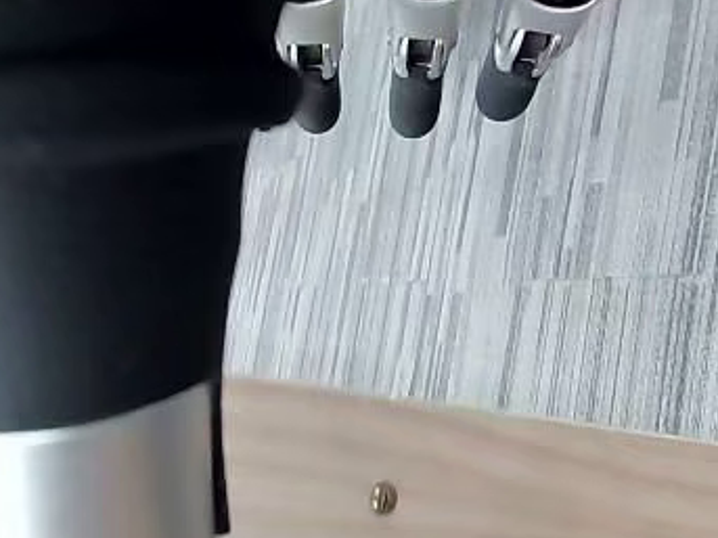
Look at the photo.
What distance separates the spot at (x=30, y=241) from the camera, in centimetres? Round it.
5

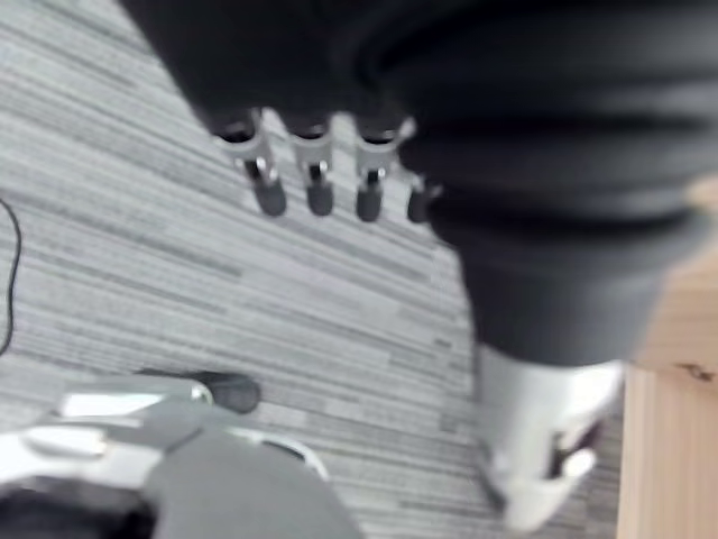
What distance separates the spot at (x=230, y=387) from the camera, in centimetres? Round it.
50

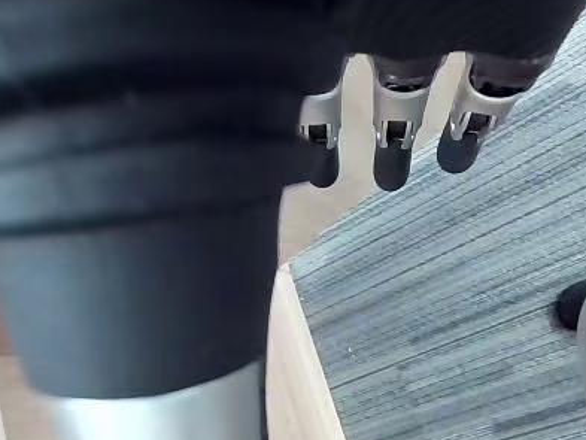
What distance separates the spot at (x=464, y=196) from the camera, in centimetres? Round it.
62

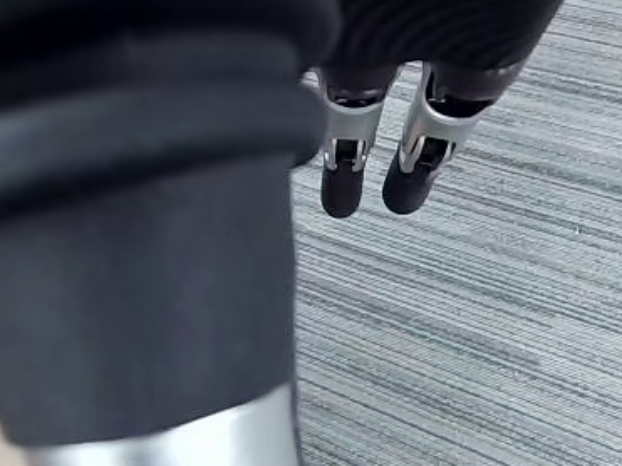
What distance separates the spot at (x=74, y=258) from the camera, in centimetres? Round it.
5

